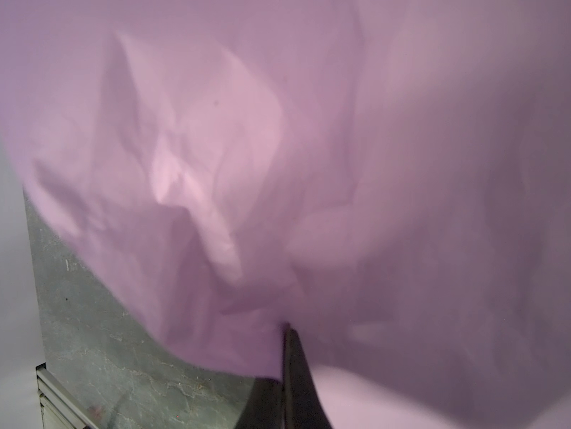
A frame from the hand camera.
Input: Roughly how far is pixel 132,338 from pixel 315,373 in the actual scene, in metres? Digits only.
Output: 0.247
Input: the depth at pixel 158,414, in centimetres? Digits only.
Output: 28.6
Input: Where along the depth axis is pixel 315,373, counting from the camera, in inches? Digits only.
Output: 6.7
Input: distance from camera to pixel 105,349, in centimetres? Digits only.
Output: 33.8
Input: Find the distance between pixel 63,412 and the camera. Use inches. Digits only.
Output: 17.9
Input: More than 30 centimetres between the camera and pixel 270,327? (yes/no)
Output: no
